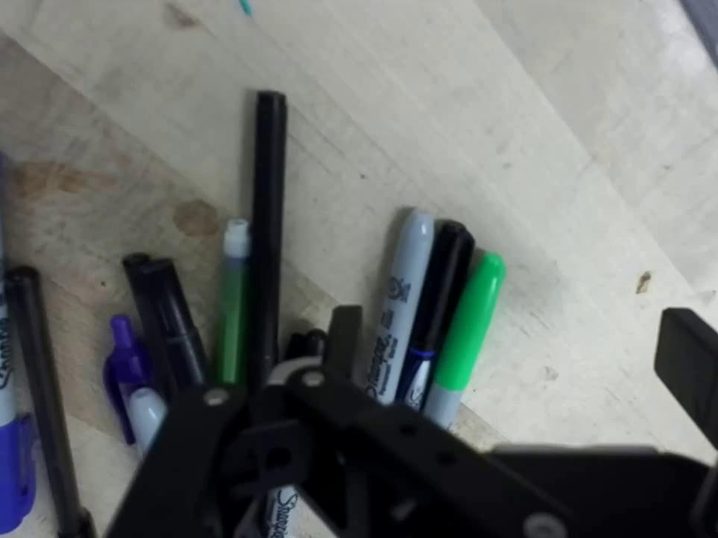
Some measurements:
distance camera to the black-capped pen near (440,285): 6.9 in
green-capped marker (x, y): (471,317)
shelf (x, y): can't see any shelf
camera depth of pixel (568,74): 6.2 in
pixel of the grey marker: (399,302)
